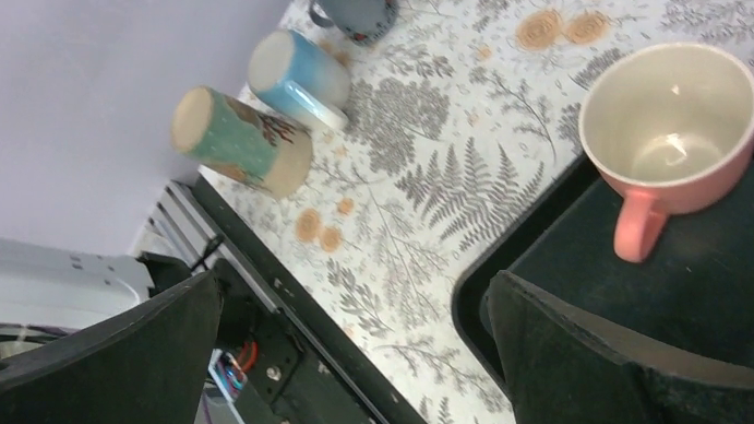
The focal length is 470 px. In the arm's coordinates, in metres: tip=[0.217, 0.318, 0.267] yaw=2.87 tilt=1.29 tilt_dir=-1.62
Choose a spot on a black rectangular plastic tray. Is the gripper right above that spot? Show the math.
Black rectangular plastic tray: at (716, 296)
Where the gripper would land: (576, 338)
Error right in the picture ≈ 0.088 m
Error up in the picture ≈ 0.020 m
Picture right, in the arm's axes = (cos(yaw), sin(yaw)) = (cos(2.87), sin(2.87)) = (-0.963, 0.268)
Picture up, in the arm's axes = (-sin(yaw), cos(yaw)) = (-0.268, -0.963)
Move = error right × picture right + error up × picture up = 0.088 × (-0.963, 0.268) + 0.020 × (-0.268, -0.963) = (-0.090, 0.004) m
Target = tip + move = (0.217, 0.318) + (-0.090, 0.004) = (0.127, 0.322) m
Distance to move = √((-0.090)² + 0.004²) = 0.090 m
Lined up (within 0.02 m)? 0.090 ≥ 0.02, so no
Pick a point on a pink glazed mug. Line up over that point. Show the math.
Pink glazed mug: at (670, 105)
Where the gripper would land: (576, 338)
Error right in the picture ≈ 0.091 m
Error up in the picture ≈ 0.132 m
Picture right, in the arm's axes = (cos(yaw), sin(yaw)) = (cos(2.87), sin(2.87)) = (-0.963, 0.268)
Picture up, in the arm's axes = (-sin(yaw), cos(yaw)) = (-0.268, -0.963)
Move = error right × picture right + error up × picture up = 0.091 × (-0.963, 0.268) + 0.132 × (-0.268, -0.963) = (-0.123, -0.103) m
Target = tip + move = (0.217, 0.318) + (-0.123, -0.103) = (0.094, 0.215) m
Distance to move = √((-0.123)² + (-0.103)²) = 0.160 m
Lined up before moving (within 0.02 m)? 0.160 ≥ 0.02, so no
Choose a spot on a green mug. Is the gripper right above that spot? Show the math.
Green mug: at (243, 143)
Where the gripper would land: (576, 338)
Error right in the picture ≈ -0.270 m
Error up in the picture ≈ 0.208 m
Picture right, in the arm's axes = (cos(yaw), sin(yaw)) = (cos(2.87), sin(2.87)) = (-0.963, 0.268)
Picture up, in the arm's axes = (-sin(yaw), cos(yaw)) = (-0.268, -0.963)
Move = error right × picture right + error up × picture up = -0.270 × (-0.963, 0.268) + 0.208 × (-0.268, -0.963) = (0.204, -0.273) m
Target = tip + move = (0.217, 0.318) + (0.204, -0.273) = (0.421, 0.045) m
Distance to move = √(0.204² + (-0.273)²) = 0.341 m
Lined up (within 0.02 m)? 0.341 ≥ 0.02, so no
